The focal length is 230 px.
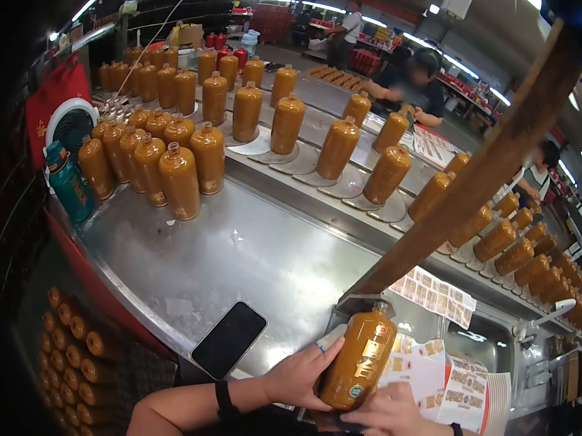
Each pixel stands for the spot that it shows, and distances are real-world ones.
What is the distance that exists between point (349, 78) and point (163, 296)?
239.1 centimetres

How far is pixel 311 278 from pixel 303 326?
0.353 ft

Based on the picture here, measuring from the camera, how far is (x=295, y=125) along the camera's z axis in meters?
0.602

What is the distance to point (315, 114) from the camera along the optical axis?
33.72 inches

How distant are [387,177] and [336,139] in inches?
6.57

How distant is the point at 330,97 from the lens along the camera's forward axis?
1063 millimetres

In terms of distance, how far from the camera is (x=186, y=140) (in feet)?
1.528

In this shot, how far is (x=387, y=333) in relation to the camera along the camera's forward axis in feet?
0.929

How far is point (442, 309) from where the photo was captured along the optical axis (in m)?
0.459

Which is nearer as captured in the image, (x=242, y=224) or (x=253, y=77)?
(x=242, y=224)

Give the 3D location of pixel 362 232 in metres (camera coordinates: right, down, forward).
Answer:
(0.196, 0.040, 0.601)

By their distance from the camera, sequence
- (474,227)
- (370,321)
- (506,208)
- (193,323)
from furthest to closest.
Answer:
(506,208), (474,227), (193,323), (370,321)

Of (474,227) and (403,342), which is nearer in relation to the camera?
(403,342)

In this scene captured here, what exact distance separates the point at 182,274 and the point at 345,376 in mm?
370

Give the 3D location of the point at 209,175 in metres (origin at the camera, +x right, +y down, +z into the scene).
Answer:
(-0.200, -0.101, 0.515)

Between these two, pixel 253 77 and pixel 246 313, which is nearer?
pixel 246 313

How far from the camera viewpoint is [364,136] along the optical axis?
809 mm

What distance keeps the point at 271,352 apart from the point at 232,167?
532 mm

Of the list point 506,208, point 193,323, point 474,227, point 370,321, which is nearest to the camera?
point 370,321

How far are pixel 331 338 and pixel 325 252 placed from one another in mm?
235

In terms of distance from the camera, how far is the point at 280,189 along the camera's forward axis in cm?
59.0

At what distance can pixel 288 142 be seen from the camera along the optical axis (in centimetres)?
64.0

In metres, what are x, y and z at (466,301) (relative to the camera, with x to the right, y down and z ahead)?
(0.504, 0.253, 0.475)
